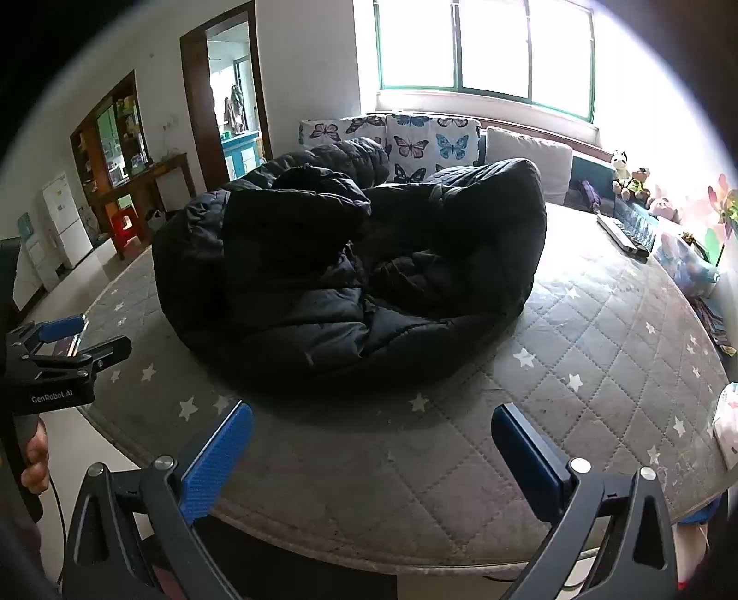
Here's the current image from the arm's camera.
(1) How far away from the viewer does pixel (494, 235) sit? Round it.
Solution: 18 cm
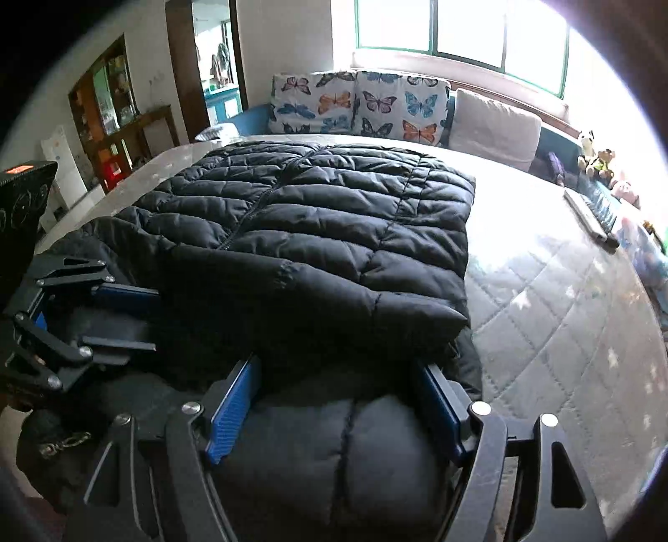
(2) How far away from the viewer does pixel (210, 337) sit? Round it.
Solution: 14 cm
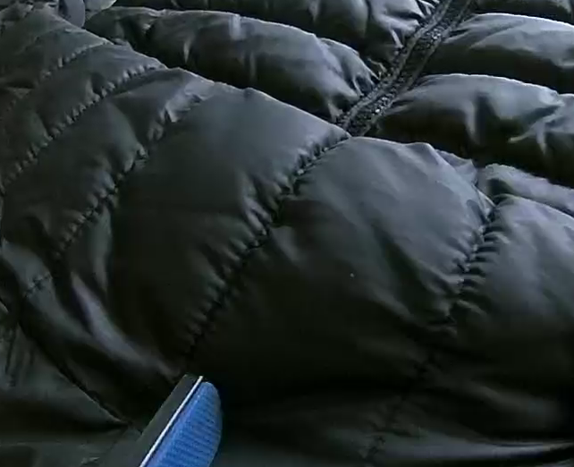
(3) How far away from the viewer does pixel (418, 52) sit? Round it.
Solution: 20 cm
